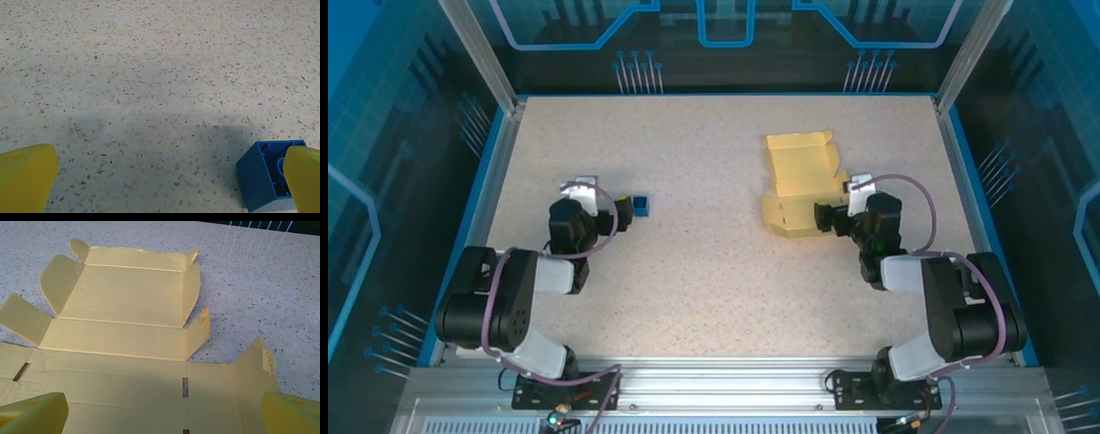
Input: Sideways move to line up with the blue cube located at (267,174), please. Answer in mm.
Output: right by 53
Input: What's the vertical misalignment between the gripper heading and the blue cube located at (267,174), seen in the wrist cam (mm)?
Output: down by 32
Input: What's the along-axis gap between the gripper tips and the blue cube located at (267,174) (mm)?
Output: 19
